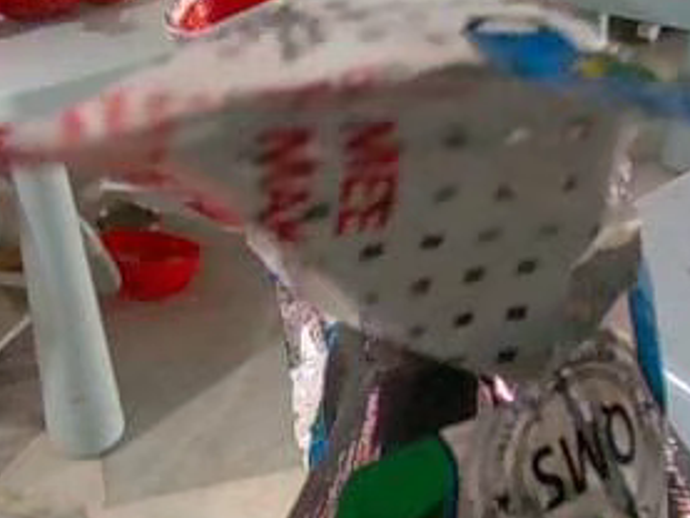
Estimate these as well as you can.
the spot at pixel (100, 349) vs the spot at pixel (257, 110), which is further away
Answer: The farther one is the spot at pixel (100, 349).
Checking: how far is the spot at pixel (472, 98) from my camera right now?
Answer: The depth is 7.1 centimeters.
Depth reading at the spot at pixel (80, 339)?
Answer: Roughly 110.7 centimeters.
